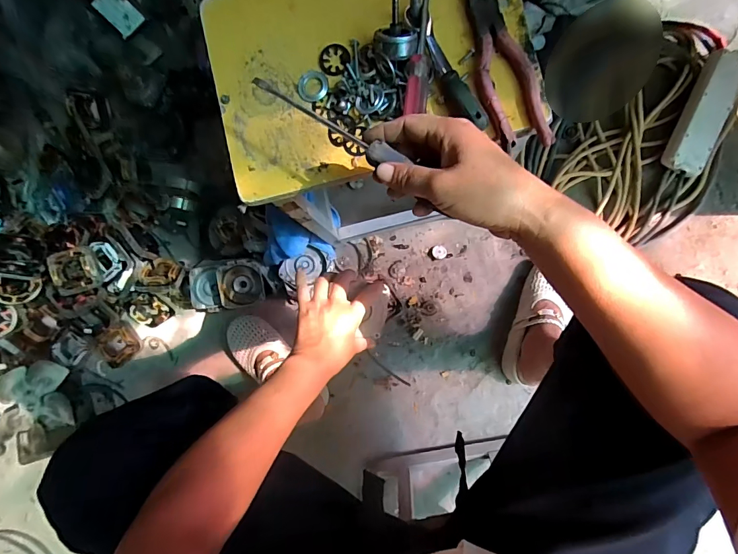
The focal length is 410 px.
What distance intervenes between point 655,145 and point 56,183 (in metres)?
1.218

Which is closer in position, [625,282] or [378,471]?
[625,282]

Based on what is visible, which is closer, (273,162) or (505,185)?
(505,185)

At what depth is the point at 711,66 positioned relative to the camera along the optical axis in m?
0.729

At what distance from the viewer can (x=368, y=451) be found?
796 millimetres

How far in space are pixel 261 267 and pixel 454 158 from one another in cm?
57.7

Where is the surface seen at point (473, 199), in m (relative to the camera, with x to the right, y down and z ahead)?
(0.071, -0.053, 0.275)

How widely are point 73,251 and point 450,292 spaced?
0.732 metres

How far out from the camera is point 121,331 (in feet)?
2.914

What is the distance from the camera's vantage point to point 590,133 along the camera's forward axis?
791mm

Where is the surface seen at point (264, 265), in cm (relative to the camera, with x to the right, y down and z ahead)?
(-19.8, -2.2, 78.8)

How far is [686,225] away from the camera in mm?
769

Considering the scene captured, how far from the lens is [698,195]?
758 mm

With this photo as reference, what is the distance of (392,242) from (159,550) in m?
0.648

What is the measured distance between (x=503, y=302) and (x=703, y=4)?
0.776 meters

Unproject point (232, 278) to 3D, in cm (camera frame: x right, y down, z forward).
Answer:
(-26.6, 0.4, 81.1)

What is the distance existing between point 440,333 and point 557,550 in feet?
1.530

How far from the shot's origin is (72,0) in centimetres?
87.5

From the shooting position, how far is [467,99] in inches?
15.34

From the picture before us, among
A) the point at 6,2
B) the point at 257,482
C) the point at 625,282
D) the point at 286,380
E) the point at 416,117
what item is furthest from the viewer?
the point at 6,2

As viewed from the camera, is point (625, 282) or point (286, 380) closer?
point (625, 282)

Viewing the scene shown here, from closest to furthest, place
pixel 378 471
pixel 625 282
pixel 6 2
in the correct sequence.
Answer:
pixel 625 282, pixel 378 471, pixel 6 2

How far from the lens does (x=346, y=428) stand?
2.661 feet
